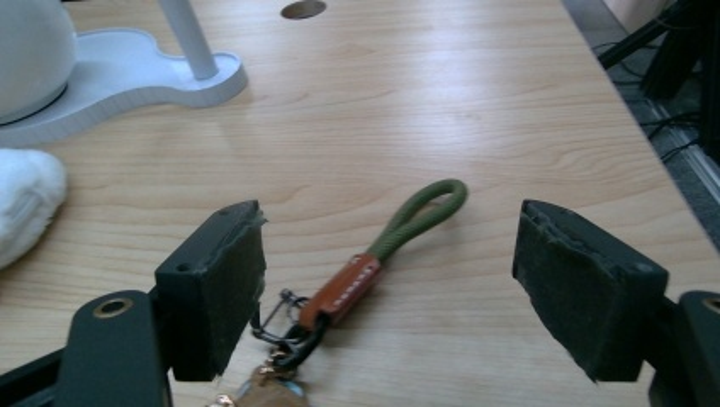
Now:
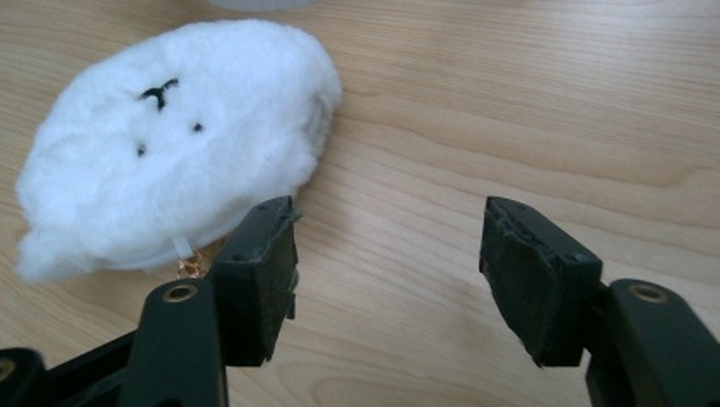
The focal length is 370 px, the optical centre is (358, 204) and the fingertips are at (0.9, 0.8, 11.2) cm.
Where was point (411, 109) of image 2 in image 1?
[128, 190]
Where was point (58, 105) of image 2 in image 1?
out of view
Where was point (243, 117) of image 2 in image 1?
out of view
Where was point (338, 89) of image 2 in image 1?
[59, 184]
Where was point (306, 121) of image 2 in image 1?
[10, 206]
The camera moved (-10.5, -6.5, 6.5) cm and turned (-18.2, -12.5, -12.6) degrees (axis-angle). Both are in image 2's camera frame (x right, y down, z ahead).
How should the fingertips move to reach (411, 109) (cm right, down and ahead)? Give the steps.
Match in image 1: (128, 190)
Lens distortion: small
Corrected for the turn = (128, 190) rotated by (18.2, 12.5, 12.6) degrees = (235, 33)
Shift in x = 235 - 411 = -176 px
Pixels from centre = 235 - 358 = -123 px
Depth = (focal length * move right - pixels from centre * move ahead) / shift = (370 * (-10.5) - (-123) * 6.5) / (-176) = (-3885 - (-799.5)) / (-176) = -3085.5 / (-176) = 17.5 cm
Right of the camera = (x - centre x) * depth / focal length = (411 - 358) * 17.5 / 370 = 2.5 cm
Down from the camera = (y - centre y) * depth / focal length = (109 - 204) * 17.5 / 370 = -4.5 cm
From the fingertips = (right, down, depth) - fingertips = (2.5, -4.5, 17.5) - (0.9, 0.8, 11.2) = (1.6, -5.3, 6.3) cm
Between the fingers? no
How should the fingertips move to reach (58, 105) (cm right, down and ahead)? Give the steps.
Match in image 1: out of view, so can't triangulate
Depth ≈ 16.8 cm
Right of the camera ≈ -13.8 cm
Down from the camera ≈ -4.5 cm
From the fingertips = (right, down, depth) - fingertips = (-13.8, -4.5, 16.8) - (0.9, 0.8, 11.2) = (-14.7, -5.3, 5.6) cm
Between the fingers? no
